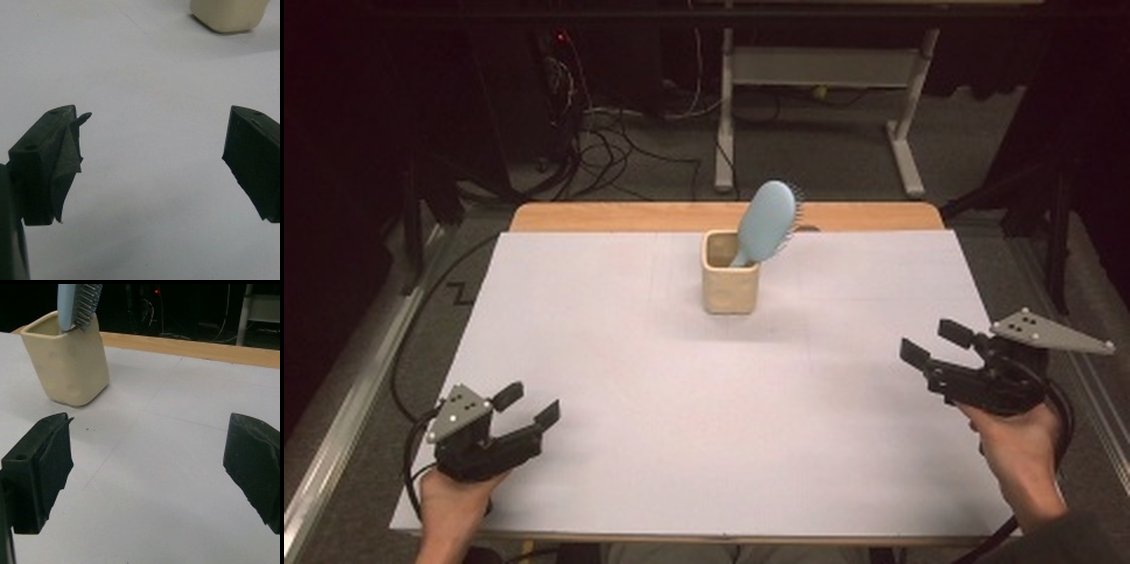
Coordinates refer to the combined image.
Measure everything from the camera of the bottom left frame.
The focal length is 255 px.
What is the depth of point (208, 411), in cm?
31.8
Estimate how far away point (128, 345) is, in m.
0.531
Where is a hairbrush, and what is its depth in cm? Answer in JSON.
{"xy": [77, 302], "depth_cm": 26.4}
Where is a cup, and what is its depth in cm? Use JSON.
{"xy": [68, 363], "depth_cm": 30.8}
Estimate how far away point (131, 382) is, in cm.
39.1
